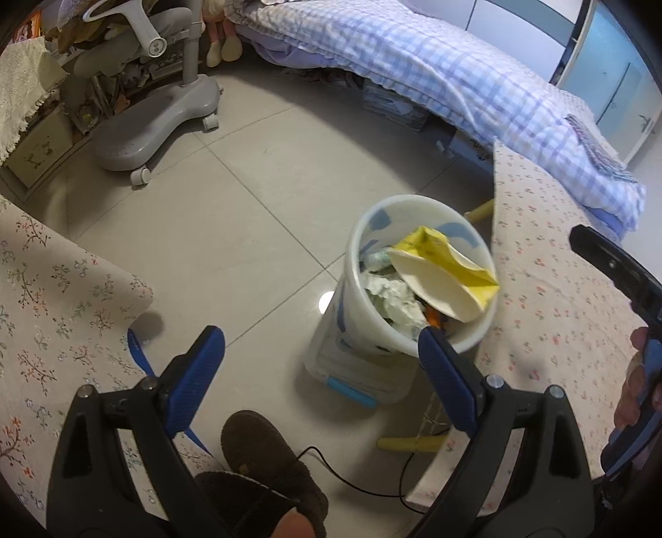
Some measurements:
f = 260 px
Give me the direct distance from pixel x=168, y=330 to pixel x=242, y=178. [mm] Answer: About 444 millimeters.
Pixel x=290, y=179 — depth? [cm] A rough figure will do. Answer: About 68 centimeters.
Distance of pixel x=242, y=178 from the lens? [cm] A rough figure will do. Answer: About 67 centimeters.
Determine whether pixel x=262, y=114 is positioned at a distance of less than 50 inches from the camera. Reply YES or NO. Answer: YES.
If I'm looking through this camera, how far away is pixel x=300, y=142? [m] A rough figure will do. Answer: About 0.76 meters.
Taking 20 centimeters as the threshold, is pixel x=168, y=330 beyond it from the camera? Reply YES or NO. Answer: YES.
